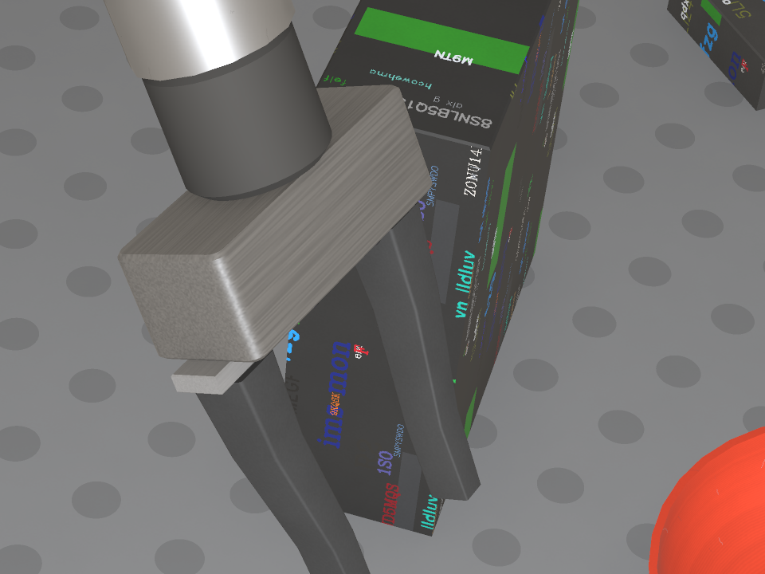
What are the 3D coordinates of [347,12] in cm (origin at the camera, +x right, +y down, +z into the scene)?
(-1.7, -13.0, 110.0)

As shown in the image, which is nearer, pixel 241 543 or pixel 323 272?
pixel 323 272

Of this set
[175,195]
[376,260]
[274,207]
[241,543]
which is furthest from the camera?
[175,195]

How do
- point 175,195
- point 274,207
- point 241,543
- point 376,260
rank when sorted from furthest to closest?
point 175,195 → point 241,543 → point 376,260 → point 274,207

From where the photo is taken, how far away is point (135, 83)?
3.439 ft

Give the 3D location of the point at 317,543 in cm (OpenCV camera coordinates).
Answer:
(-1.9, 7.5, 68.0)

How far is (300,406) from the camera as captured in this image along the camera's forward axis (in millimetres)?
842

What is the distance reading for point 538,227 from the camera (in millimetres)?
973

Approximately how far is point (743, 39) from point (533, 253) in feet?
0.540

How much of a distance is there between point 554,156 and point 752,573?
248mm

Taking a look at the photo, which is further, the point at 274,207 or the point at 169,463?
the point at 169,463

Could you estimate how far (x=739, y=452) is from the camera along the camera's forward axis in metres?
0.859

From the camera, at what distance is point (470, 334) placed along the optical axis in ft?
2.690

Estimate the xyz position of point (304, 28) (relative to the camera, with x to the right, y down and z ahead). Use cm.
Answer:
(-3.7, -12.1, 108.8)

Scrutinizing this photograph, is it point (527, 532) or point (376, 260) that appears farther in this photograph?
point (527, 532)

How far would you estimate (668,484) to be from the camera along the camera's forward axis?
2.949ft

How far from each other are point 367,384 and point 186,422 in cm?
10.5

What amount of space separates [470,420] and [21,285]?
0.639ft

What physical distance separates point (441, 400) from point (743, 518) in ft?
0.626

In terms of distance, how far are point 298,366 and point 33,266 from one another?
175mm

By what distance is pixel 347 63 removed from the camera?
0.764 meters

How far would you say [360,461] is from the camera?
85.2cm

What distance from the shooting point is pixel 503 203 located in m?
0.815
